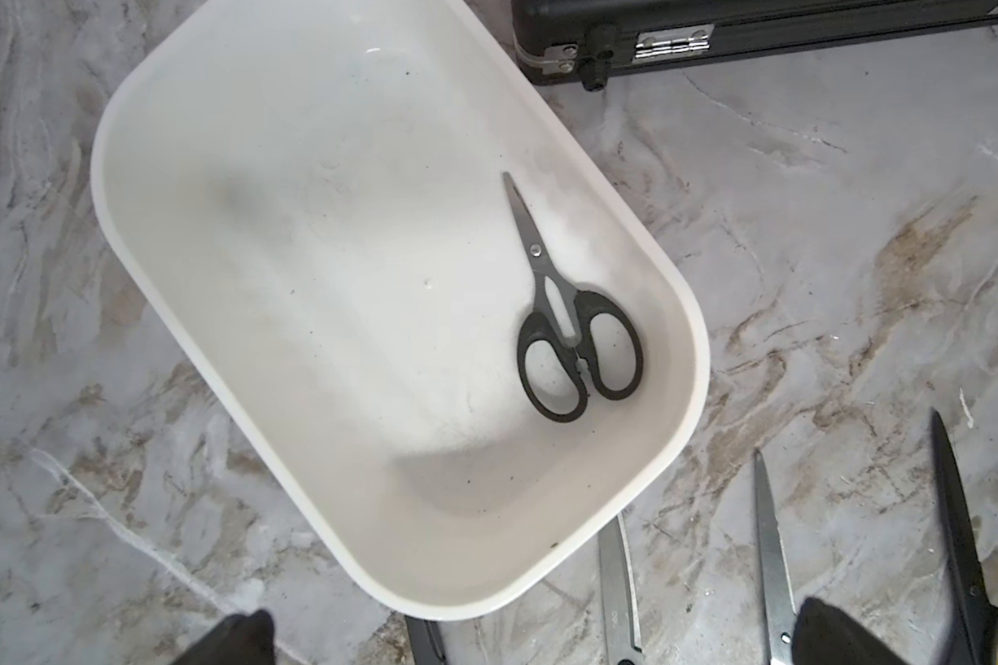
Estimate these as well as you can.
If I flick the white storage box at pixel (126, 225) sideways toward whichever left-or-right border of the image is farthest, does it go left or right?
right
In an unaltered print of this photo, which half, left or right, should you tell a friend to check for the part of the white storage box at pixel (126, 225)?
left
